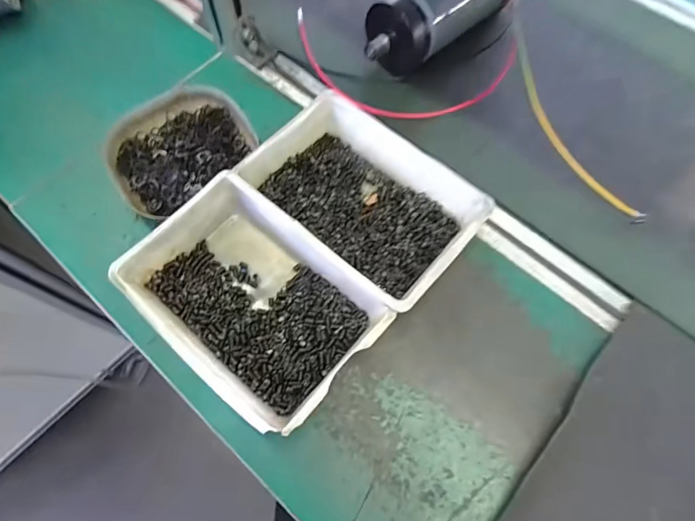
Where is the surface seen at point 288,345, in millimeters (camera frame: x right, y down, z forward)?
(-52, 73, 342)

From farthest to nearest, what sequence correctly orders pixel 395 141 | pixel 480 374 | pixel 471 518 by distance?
1. pixel 395 141
2. pixel 480 374
3. pixel 471 518

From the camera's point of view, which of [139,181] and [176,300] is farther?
[139,181]

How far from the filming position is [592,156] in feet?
1.533

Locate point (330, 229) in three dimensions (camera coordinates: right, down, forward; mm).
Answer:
(-17, -30, 381)

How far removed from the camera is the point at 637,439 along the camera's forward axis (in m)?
0.335

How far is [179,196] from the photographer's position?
1.292 ft

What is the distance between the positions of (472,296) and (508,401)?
9.5 centimetres

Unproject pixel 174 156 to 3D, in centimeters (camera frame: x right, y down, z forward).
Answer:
(-18.3, -11.0, 41.2)

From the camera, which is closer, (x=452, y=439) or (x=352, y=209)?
(x=452, y=439)

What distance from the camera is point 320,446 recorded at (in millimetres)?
333

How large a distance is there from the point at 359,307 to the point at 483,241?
14.5cm

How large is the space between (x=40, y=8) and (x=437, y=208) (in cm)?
56.9

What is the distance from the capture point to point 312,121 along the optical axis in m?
0.409

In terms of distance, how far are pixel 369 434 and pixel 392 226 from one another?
190 mm

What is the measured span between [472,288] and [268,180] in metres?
0.226

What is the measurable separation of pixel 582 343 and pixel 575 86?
31.5 cm

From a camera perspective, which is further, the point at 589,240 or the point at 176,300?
the point at 589,240

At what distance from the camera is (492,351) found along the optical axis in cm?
36.5

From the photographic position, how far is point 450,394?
353 millimetres

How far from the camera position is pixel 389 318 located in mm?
325

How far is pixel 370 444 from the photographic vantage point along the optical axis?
0.334m

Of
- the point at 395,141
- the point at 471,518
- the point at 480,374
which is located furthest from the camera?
the point at 395,141
